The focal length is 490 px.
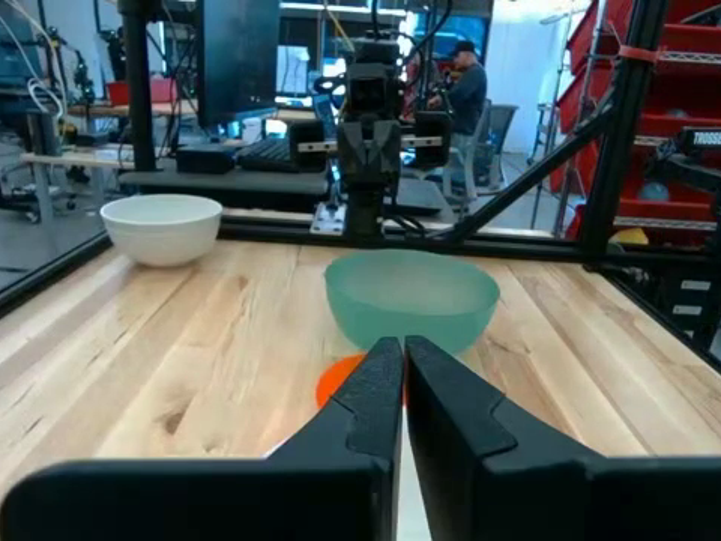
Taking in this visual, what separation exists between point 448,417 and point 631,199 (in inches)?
97.50

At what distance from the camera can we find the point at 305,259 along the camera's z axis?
70.6 cm

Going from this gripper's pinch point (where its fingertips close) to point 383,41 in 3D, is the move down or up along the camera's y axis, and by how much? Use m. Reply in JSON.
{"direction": "up", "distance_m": 0.306}

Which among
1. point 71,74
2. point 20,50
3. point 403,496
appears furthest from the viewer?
point 71,74

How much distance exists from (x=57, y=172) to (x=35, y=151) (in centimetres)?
136.0

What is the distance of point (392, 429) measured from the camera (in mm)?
64

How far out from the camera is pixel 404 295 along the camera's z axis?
556 millimetres

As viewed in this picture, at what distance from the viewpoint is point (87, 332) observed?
0.471 m

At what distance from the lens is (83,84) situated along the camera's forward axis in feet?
12.678

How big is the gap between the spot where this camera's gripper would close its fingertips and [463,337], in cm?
33.8

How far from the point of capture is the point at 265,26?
1.255 metres

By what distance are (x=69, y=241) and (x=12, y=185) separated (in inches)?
48.33

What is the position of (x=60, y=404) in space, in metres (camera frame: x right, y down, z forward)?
(-0.231, 0.104, 0.371)

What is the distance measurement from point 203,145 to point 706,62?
6.407ft

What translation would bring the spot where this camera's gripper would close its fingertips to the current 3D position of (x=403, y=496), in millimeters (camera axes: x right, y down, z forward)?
(17, 124, 198)

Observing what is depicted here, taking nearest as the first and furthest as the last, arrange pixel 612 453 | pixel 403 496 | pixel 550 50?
pixel 403 496 → pixel 612 453 → pixel 550 50

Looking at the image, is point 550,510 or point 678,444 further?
point 678,444

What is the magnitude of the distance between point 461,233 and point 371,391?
0.717m

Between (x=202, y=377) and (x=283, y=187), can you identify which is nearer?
(x=202, y=377)

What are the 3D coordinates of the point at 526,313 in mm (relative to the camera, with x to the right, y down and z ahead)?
(200, 52, 586)

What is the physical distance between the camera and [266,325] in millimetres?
512

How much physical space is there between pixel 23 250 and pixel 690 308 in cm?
366.7

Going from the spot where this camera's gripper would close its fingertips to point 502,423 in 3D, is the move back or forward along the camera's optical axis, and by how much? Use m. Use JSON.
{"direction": "back", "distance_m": 0.044}

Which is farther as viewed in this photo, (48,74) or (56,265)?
(48,74)

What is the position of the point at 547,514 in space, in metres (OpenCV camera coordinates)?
(0.017, 0.022, 0.044)

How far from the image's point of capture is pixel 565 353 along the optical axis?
0.497 meters

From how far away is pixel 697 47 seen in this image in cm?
189.4
